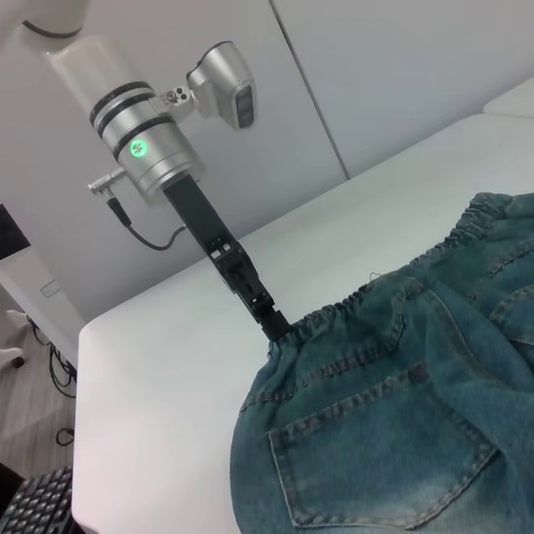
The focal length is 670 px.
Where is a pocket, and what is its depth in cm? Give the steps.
Location: (383, 458)
Edge pixels: (287, 505), (467, 423)
Span in pixels = √((467 − 287)² + (505 − 423)²) = 198 px
Real span ≈ 11.2 cm
Distance = focal length × real span / span in pixels = 670 × 11.2 / 198 = 37.9 cm
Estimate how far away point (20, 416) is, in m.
2.160
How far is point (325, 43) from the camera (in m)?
0.856
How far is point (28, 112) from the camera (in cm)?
79.2
